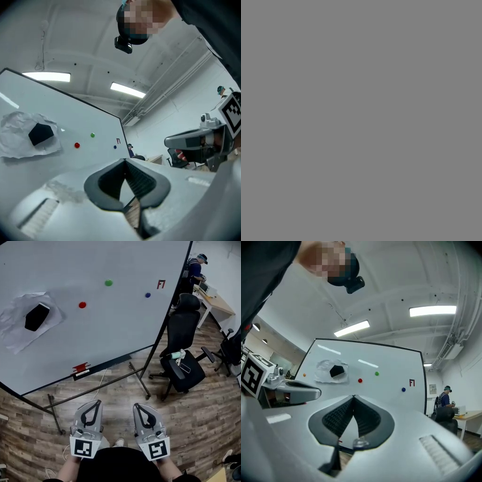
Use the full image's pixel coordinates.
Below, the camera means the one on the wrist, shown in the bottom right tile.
Query: Could you check if the red magnet at [360, 380] is closer to the camera than 300 mm? Return a boolean.
Result: False
Query: In three-dimensional space, how far apart are the red magnet at [360, 380] and pixel [399, 347]? [mm] Digits only.
Result: 482
Query: Estimate how far from the lens pixel [378, 303] is. [mm] Digits only.
Result: 1856
Query: For pixel [367, 425] and pixel [403, 370], whose distance to the camera is larger?
Result: pixel [403, 370]
Query: Tell me the distance between the camera and pixel [399, 347]. [mm] Digits only.
Result: 652
Query: Please tell me the depth of pixel [381, 381] as seen from the camera. [mm] Digits only.
Result: 516
Query: Check the photo: how much farther is pixel [371, 337] than pixel [338, 395]? [mm] Digits only.
Result: 2505
